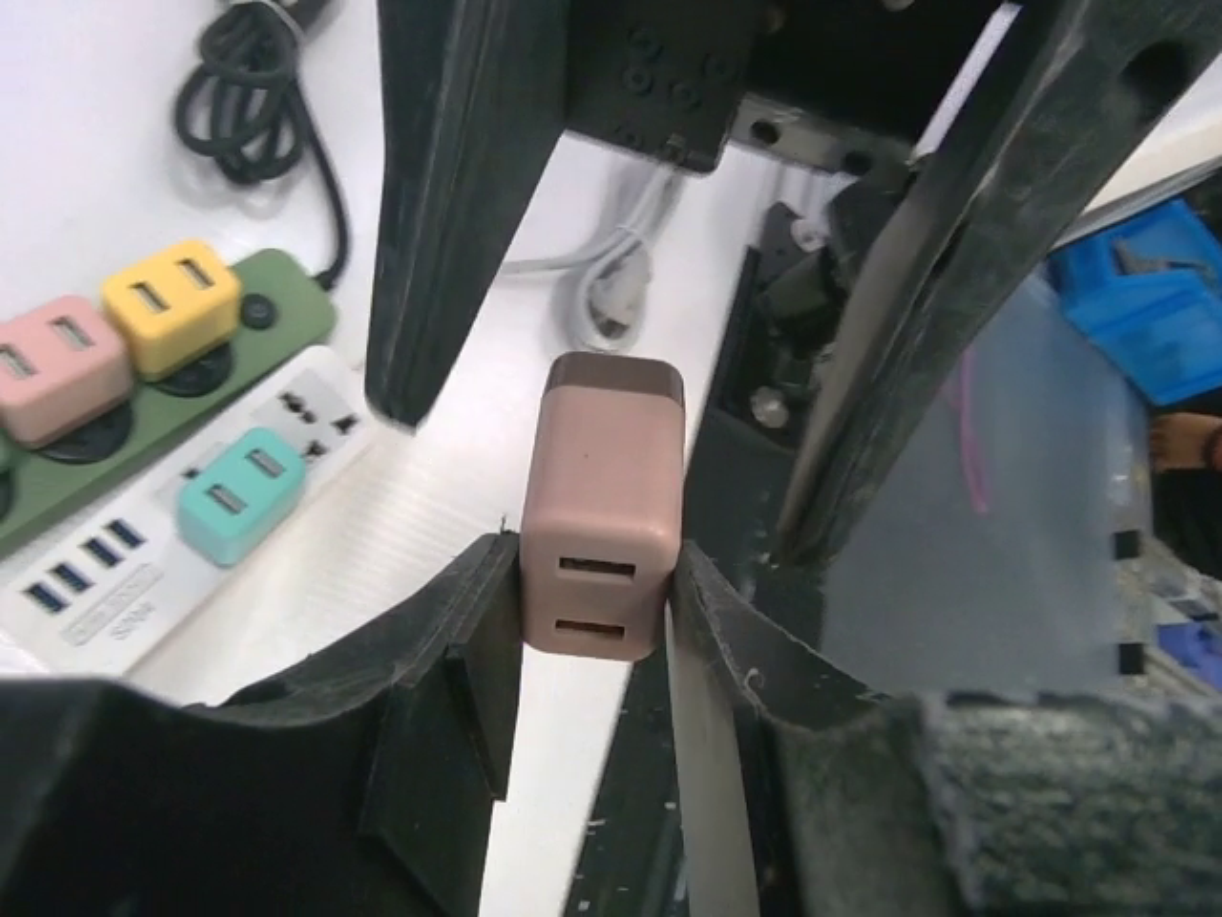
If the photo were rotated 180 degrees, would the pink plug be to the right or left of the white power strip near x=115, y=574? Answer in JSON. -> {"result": "left"}
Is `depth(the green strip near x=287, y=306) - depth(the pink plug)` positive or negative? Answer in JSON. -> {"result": "positive"}
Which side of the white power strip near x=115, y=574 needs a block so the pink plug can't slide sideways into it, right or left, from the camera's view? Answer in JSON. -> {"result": "right"}
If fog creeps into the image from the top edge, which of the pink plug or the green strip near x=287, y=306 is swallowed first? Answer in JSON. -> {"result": "the green strip"}
